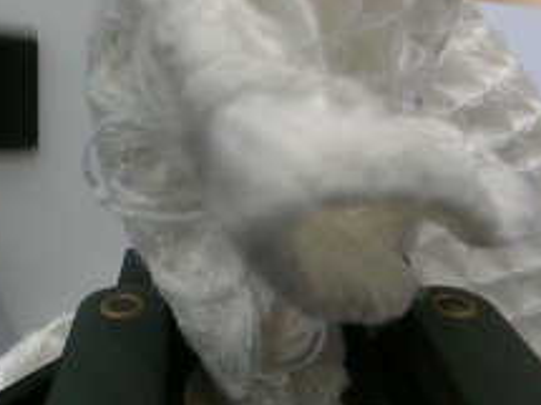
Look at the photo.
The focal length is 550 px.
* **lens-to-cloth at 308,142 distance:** 5.4 centimetres
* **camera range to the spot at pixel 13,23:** 9.9 centimetres
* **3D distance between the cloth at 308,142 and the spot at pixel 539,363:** 3.8 centimetres
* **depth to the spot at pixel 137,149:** 6.2 centimetres
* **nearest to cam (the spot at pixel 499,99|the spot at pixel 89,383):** the spot at pixel 89,383
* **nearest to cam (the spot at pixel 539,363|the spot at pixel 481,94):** the spot at pixel 539,363
